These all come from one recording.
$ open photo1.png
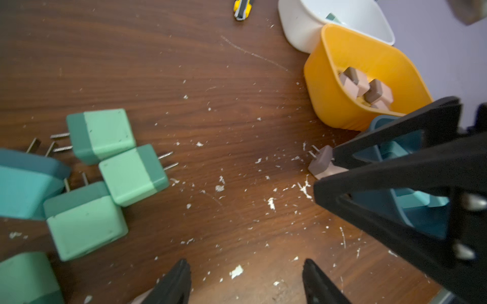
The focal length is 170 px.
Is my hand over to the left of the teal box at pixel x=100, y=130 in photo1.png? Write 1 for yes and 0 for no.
0
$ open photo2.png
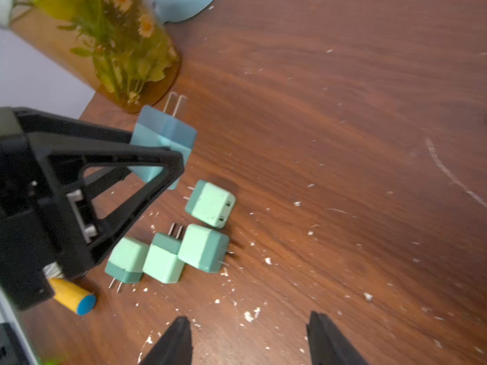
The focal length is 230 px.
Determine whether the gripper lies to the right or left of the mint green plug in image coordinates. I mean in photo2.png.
right
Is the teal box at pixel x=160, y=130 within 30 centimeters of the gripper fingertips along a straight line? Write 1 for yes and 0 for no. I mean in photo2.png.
1
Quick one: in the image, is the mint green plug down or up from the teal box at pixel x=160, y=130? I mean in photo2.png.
down
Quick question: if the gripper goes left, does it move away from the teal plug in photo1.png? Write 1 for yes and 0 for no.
0
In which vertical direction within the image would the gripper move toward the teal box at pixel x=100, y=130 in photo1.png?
up
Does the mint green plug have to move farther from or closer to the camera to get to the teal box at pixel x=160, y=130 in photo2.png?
closer
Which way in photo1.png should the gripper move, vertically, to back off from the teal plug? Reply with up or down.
down
